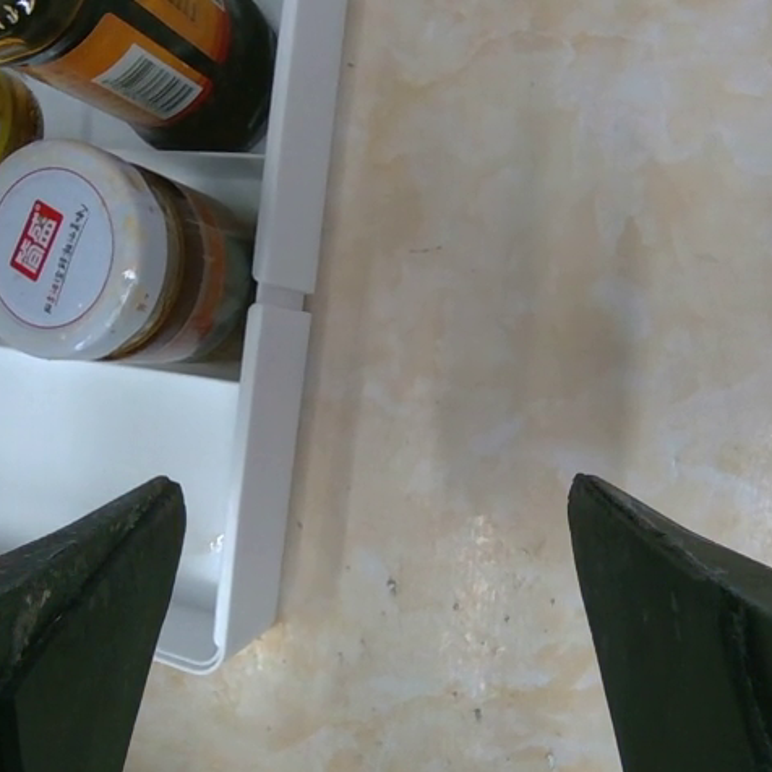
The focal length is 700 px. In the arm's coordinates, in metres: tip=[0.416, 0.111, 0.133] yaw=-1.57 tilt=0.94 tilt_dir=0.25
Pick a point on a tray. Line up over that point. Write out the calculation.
Tray: pixel (266, 404)
Going straight down, the gripper lands at: (481, 459)
Error right in the picture ~ -0.072 m
Error up in the picture ~ 0.020 m
Picture right, in the arm's axes = (cos(yaw), sin(yaw)) = (cos(-1.57), sin(-1.57)) = (0.001, -1.000)
Picture up, in the arm's axes = (-sin(yaw), cos(yaw)) = (1.000, 0.001)
Move = error right * picture right + error up * picture up = -0.072 * (0.001, -1.000) + 0.020 * (1.000, 0.001) = (0.020, 0.072) m
New position = tip + move = (0.416, 0.111) + (0.020, 0.072) = (0.436, 0.183) m
Length of the move = sqrt(0.020**2 + 0.072**2) = 0.075 m
Already lined up (within 0.02 m)? 0.075 >= 0.02, so no
